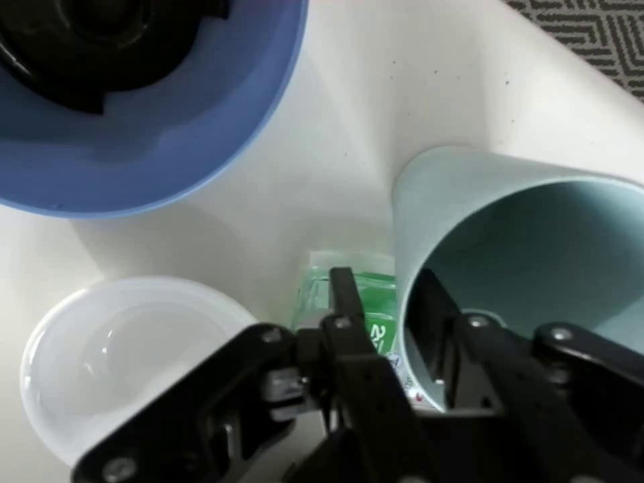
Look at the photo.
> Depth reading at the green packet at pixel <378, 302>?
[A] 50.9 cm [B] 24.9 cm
B
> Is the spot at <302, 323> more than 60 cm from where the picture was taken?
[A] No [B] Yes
A
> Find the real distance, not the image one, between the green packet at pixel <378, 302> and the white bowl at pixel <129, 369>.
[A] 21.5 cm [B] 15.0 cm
B
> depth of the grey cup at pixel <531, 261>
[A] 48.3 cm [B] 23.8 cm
B
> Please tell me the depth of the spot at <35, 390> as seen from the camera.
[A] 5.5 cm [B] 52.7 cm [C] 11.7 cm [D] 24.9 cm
D
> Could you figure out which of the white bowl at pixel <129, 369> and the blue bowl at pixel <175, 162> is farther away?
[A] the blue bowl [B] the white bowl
B
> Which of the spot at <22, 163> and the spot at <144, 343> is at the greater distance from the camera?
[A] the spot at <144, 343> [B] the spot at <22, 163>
A
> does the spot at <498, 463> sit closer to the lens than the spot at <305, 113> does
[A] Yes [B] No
A
